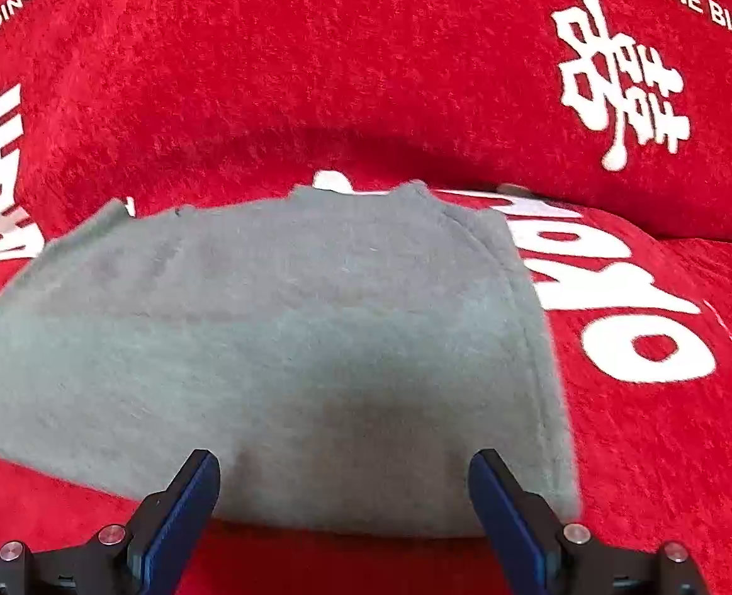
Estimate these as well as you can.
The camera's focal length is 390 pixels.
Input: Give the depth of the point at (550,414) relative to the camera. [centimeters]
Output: 13.0
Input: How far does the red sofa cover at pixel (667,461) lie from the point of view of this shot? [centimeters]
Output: 13.1
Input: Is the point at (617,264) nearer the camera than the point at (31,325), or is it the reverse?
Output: point at (31,325)
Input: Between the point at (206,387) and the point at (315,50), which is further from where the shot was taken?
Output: point at (315,50)
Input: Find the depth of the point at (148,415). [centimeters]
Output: 15.6
